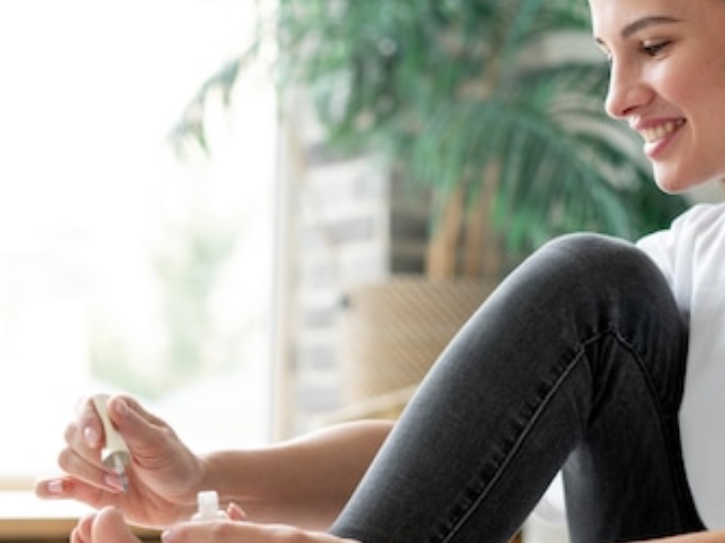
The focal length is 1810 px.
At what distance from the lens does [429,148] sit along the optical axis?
2915mm

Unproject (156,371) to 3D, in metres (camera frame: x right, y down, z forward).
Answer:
(-0.39, 0.19, 3.48)

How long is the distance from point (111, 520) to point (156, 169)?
2.17 m

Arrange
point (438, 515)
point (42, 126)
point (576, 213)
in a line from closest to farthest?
point (438, 515) < point (576, 213) < point (42, 126)

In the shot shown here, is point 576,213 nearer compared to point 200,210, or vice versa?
point 576,213

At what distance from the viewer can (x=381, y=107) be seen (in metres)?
3.10

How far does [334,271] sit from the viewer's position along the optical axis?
11.2 ft

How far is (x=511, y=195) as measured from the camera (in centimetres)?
288

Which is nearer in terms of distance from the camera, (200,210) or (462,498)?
(462,498)

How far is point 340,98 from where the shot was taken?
313cm

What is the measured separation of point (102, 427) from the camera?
1529mm

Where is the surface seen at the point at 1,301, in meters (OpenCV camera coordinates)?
(-0.67, 0.06, 3.38)

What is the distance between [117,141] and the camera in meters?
3.43

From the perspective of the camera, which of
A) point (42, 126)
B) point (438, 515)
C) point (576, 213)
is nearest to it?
point (438, 515)

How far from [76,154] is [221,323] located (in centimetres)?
43

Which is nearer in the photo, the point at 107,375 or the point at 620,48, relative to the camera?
the point at 620,48

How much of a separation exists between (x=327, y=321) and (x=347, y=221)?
0.66 ft

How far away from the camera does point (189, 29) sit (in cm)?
346

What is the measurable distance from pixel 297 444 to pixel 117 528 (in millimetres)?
378

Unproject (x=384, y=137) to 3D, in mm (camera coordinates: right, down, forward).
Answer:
(37, -228, 3070)

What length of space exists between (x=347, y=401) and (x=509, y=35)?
68 cm

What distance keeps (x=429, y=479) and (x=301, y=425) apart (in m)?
2.15

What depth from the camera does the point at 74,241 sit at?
135 inches
